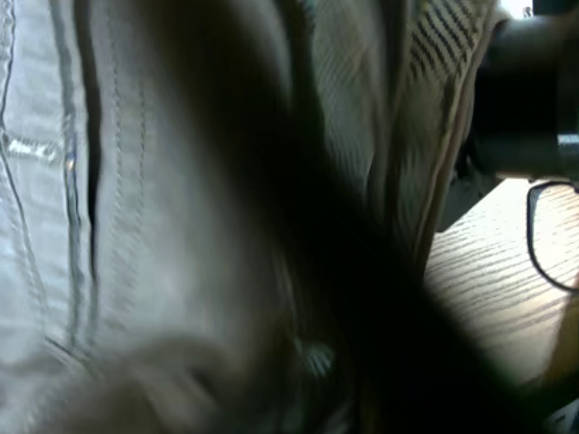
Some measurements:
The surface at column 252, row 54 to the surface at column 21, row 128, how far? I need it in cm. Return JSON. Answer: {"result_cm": 10.5}
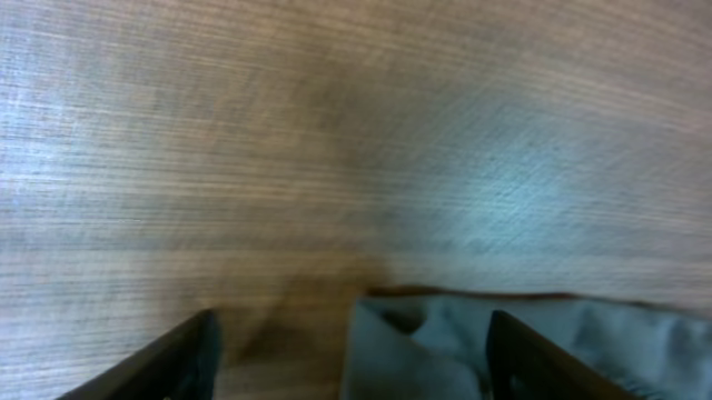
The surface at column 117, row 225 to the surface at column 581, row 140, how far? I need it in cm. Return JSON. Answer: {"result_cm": 14.9}
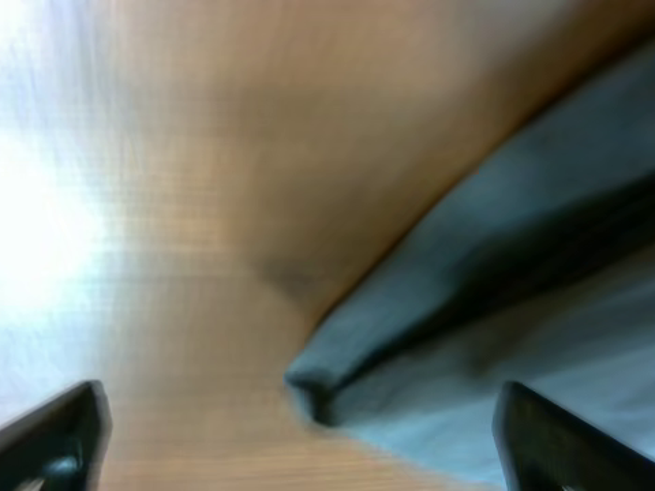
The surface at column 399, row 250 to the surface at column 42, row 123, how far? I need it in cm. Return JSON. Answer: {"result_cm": 11.8}
